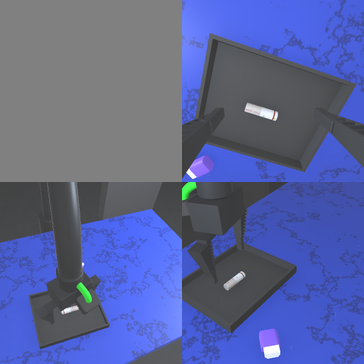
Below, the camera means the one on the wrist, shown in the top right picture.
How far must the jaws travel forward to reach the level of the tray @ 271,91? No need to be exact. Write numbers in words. four centimetres
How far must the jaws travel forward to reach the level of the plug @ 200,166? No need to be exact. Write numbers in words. three centimetres
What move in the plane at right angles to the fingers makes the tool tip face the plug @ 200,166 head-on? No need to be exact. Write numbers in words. twelve centimetres left, then twelve centimetres down
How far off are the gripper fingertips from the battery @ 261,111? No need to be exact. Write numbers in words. three centimetres
